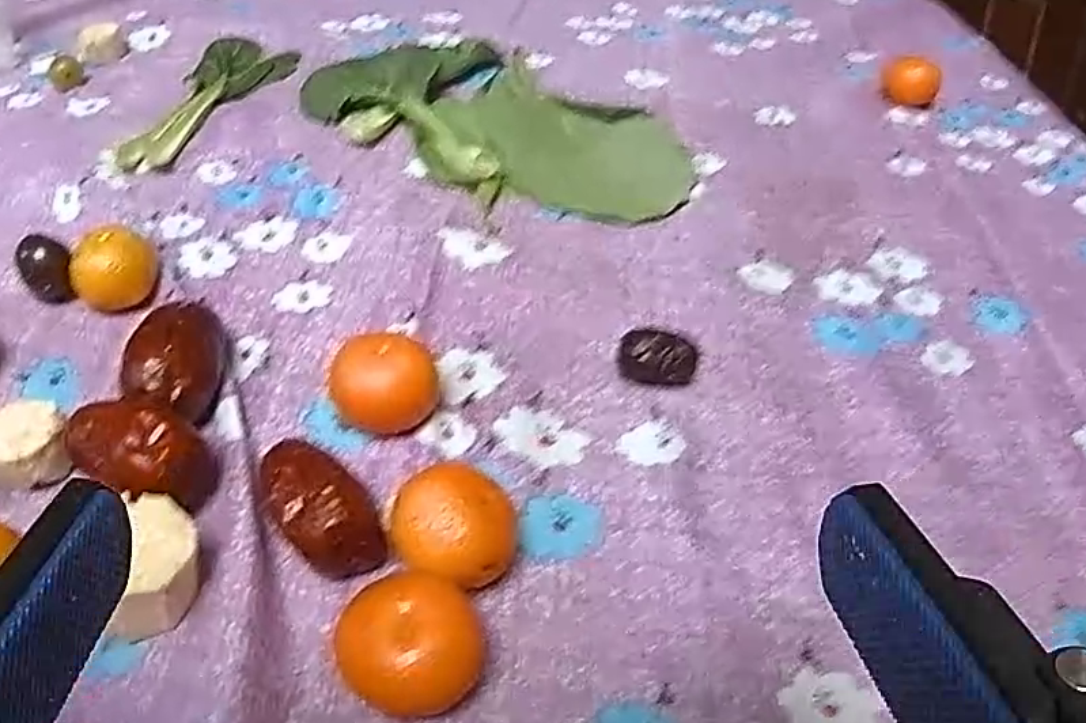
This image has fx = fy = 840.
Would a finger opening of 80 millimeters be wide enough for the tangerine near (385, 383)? yes
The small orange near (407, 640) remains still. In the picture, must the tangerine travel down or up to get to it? down
